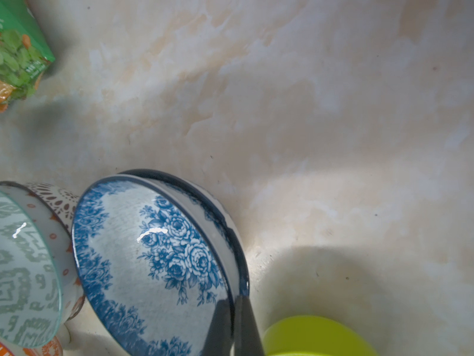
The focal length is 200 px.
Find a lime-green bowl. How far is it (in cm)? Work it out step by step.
Location: (303, 335)
Edges: (264, 335), (359, 335)
Apparent size = 359 - 264 = 95 px
Actual size ≈ 6.5 cm
Depth = focal length · actual size / apparent size = 200 · 6.5 / 95 = 13.7 cm
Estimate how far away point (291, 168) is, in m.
0.141
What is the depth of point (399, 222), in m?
0.129
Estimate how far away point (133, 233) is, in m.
0.148
